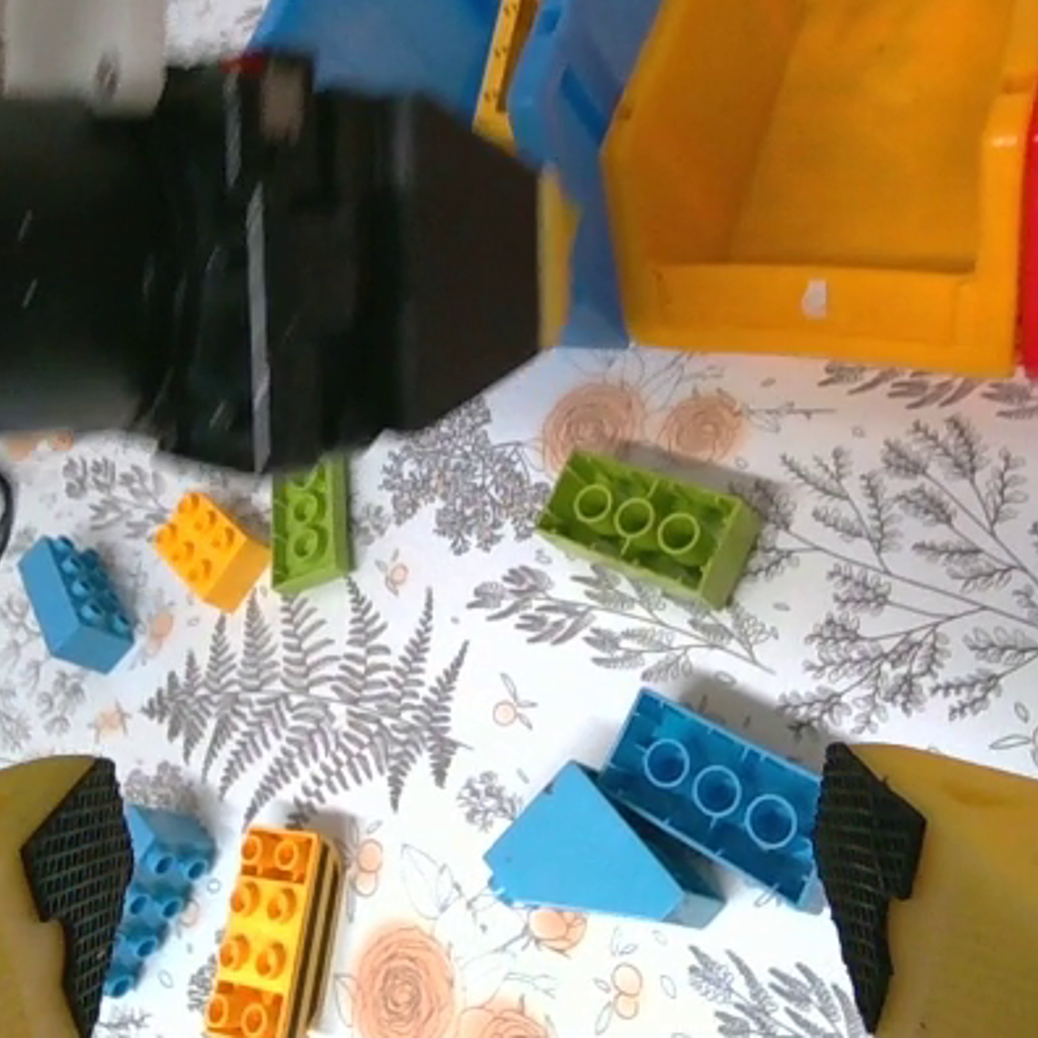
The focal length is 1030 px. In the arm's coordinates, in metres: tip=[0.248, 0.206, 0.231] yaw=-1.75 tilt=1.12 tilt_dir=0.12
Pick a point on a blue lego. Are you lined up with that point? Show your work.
Blue lego: pixel (740, 803)
Spot straight below the gripper: (940, 973)
Error right in the picture ≈ -0.036 m
Error up in the picture ≈ 0.040 m
Picture right, in the arm's axes = (cos(yaw), sin(yaw)) = (cos(-1.75), sin(-1.75)) = (-0.178, -0.984)
Picture up, in the arm's axes = (-sin(yaw), cos(yaw)) = (0.984, -0.178)
Move = error right × picture right + error up × picture up = -0.036 × (-0.178, -0.984) + 0.040 × (0.984, -0.178) = (0.046, 0.028) m
Goal = tip + move = (0.248, 0.206) + (0.046, 0.028) = (0.294, 0.234) m
Distance to move = √(0.046² + 0.028²) = 0.054 m
Lined up (within 0.02 m)? 0.054 ≥ 0.02, so no
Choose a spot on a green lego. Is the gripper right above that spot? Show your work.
Green lego: pixel (674, 533)
Spot straight below the gripper: (940, 973)
Error right in the picture ≈ -0.043 m
Error up in the picture ≈ 0.122 m
Picture right, in the arm's axes = (cos(yaw), sin(yaw)) = (cos(-1.75), sin(-1.75)) = (-0.178, -0.984)
Picture up, in the arm's axes = (-sin(yaw), cos(yaw)) = (0.984, -0.178)
Move = error right × picture right + error up × picture up = -0.043 × (-0.178, -0.984) + 0.122 × (0.984, -0.178) = (0.128, 0.021) m
Goal = tip + move = (0.248, 0.206) + (0.128, 0.021) = (0.376, 0.227) m
Distance to move = √(0.128² + 0.021²) = 0.130 m
Lined up (within 0.02 m)? 0.130 ≥ 0.02, so no
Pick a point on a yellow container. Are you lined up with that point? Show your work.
Yellow container: pixel (813, 148)
Spot straight below the gripper: (940, 973)
Error right in the picture ≈ 0.027 m (measured parallel to the ground, though from here the point appears left of the landing spot)
Error up in the picture ≈ 0.264 m
Picture right, in the arm's axes = (cos(yaw), sin(yaw)) = (cos(-1.75), sin(-1.75)) = (-0.178, -0.984)
Picture up, in the arm's axes = (-sin(yaw), cos(yaw)) = (0.984, -0.178)
Move = error right × picture right + error up × picture up = 0.027 × (-0.178, -0.984) + 0.264 × (0.984, -0.178) = (0.255, -0.074) m
Goal = tip + move = (0.248, 0.206) + (0.255, -0.074) = (0.503, 0.132) m
Distance to move = √(0.255² + (-0.074)²) = 0.266 m
Lined up (within 0.02 m)? 0.266 ≥ 0.02, so no
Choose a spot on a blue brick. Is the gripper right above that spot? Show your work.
Blue brick: pixel (74, 604)
Spot straight below the gripper: (940, 973)
Error right in the picture ≈ -0.307 m
Error up in the picture ≈ 0.157 m
Picture right, in the arm's axes = (cos(yaw), sin(yaw)) = (cos(-1.75), sin(-1.75)) = (-0.178, -0.984)
Picture up, in the arm's axes = (-sin(yaw), cos(yaw)) = (0.984, -0.178)
Move = error right × picture right + error up × picture up = -0.307 × (-0.178, -0.984) + 0.157 × (0.984, -0.178) = (0.209, 0.274) m
Goal = tip + move = (0.248, 0.206) + (0.209, 0.274) = (0.457, 0.480) m
Distance to move = √(0.209² + 0.274²) = 0.345 m
Lined up (within 0.02 m)? 0.345 ≥ 0.02, so no
